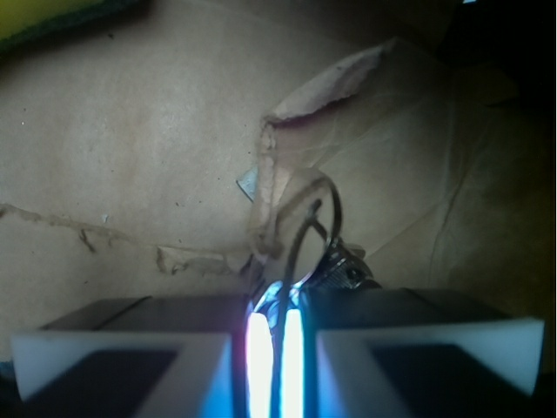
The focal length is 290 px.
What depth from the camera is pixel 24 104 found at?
6.2cm

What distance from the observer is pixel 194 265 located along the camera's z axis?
0.07 metres

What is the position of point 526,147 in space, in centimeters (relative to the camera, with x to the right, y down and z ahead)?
(6.3, -1.6, 6.3)

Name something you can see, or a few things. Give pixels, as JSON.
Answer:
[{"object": "silver keys", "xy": [346, 265]}]

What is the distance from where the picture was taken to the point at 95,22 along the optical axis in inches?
2.55

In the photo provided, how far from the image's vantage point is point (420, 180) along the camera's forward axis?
0.07 metres

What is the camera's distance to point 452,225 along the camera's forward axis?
2.93 inches

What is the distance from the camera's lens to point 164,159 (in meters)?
0.07

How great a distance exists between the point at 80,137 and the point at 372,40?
0.08 meters

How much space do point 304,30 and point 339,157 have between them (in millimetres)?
34

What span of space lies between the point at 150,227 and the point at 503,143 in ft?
0.29

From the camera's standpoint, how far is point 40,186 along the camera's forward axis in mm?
63

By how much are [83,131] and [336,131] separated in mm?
61

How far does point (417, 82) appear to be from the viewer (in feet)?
0.23

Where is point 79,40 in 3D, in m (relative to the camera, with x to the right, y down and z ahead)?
(-0.045, -0.042, 0.064)
